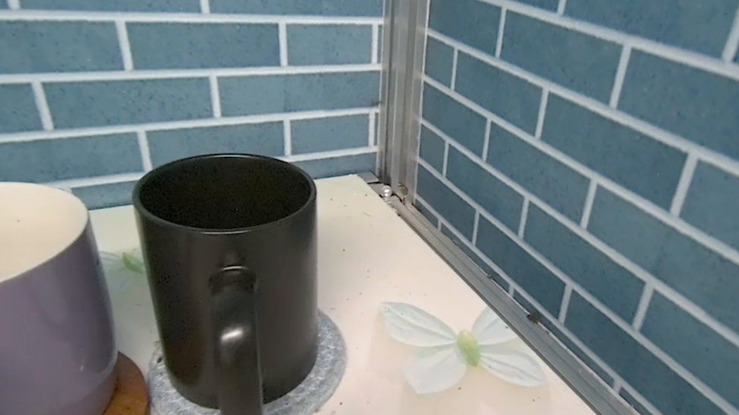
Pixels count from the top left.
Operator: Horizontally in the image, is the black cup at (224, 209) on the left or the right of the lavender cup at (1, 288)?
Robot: Right.
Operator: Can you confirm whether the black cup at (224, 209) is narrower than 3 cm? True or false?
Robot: False.
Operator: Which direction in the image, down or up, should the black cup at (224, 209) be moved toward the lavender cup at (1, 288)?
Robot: Down.
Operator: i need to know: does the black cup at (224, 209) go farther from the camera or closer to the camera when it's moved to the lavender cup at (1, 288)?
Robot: Closer.
